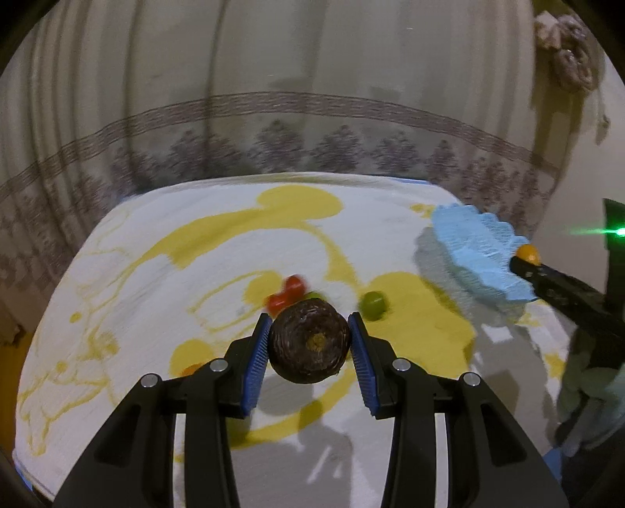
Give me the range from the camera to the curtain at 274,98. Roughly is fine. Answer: roughly 43 centimetres
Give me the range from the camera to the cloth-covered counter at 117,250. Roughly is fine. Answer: roughly 29 centimetres
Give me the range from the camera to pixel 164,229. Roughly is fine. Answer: roughly 33 centimetres
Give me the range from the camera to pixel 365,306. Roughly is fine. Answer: roughly 25 centimetres
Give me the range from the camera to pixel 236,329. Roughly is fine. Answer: roughly 23 centimetres
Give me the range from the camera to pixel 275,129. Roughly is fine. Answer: roughly 48 centimetres
